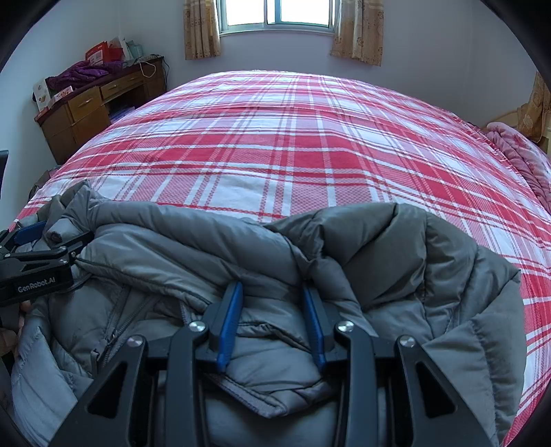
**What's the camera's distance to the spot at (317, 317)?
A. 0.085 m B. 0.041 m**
A

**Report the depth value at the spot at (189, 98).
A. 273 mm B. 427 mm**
B

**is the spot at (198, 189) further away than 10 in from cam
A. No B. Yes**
A

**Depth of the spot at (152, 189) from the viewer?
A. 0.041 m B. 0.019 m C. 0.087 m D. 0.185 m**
D

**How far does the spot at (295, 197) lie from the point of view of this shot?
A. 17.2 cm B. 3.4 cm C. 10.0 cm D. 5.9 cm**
A

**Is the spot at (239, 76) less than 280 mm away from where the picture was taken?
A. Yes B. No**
B

